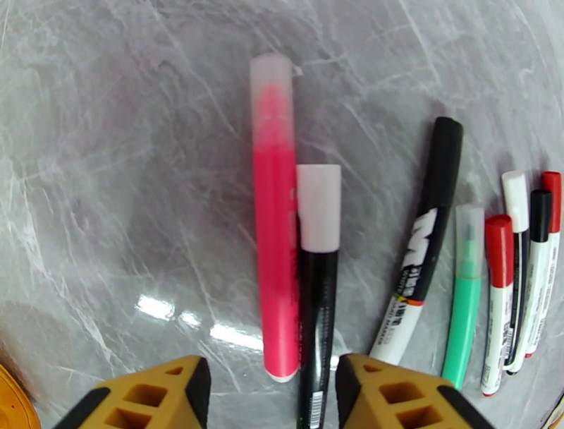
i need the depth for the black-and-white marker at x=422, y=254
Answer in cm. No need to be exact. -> Approximately 11 cm.
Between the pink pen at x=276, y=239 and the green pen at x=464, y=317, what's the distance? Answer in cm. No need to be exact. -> That's roughly 11 cm.
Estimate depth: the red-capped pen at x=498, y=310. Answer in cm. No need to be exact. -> Estimated at 13 cm.
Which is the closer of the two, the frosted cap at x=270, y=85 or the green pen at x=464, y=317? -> the frosted cap
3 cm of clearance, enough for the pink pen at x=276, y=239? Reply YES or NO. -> YES.
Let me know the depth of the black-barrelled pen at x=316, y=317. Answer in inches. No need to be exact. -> 4 in from the camera.
